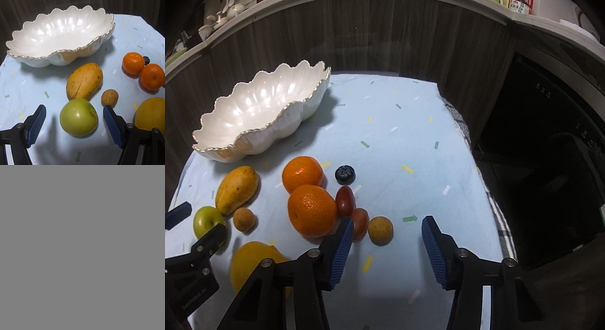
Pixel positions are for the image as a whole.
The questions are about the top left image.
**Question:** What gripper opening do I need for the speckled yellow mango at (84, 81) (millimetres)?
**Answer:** 46 millimetres.

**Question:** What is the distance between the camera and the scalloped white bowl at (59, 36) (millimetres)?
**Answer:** 283 millimetres.

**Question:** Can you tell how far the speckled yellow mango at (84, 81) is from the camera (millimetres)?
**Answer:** 142 millimetres.

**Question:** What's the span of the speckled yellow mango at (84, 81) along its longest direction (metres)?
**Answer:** 0.071 metres.

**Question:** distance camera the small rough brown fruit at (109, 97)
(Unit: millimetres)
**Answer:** 129 millimetres.

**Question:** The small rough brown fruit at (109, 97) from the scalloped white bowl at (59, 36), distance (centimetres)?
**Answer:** 24.3 centimetres.

